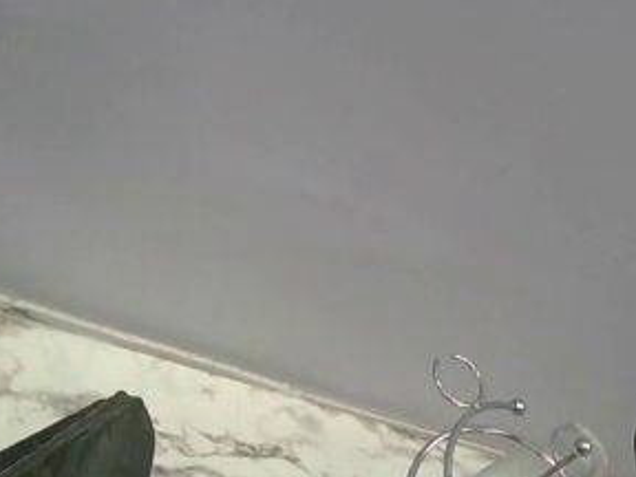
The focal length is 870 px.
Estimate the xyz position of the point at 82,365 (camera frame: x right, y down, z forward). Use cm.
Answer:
(-20.7, 11.5, 79.7)

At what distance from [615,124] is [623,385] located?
370 mm

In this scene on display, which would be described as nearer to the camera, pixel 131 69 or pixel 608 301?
pixel 131 69

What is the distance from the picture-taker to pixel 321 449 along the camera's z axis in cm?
86.7

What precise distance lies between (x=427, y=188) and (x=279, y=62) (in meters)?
0.17

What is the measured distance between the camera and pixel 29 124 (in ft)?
2.26

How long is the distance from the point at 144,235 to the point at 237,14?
228 millimetres

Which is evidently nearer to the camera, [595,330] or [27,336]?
[27,336]

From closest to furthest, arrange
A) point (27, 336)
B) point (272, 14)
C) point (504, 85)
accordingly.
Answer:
point (272, 14), point (504, 85), point (27, 336)

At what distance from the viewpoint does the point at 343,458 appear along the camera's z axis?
0.87 metres

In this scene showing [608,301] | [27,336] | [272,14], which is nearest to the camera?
[272,14]

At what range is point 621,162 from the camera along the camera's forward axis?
0.72 m

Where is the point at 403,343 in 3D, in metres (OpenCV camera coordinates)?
(0.088, 0.107, 0.876)

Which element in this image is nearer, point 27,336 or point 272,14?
point 272,14

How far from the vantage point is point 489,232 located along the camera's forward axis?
0.77m

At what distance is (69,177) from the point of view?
726 millimetres

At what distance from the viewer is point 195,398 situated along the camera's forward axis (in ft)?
2.74

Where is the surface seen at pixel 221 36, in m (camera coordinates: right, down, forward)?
(-0.066, -0.142, 0.639)

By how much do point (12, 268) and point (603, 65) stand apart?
0.53 meters

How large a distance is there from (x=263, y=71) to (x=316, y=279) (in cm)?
22.2

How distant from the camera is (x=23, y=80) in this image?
664mm

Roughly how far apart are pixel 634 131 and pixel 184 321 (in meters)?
0.45

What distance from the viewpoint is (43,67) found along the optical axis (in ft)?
2.15
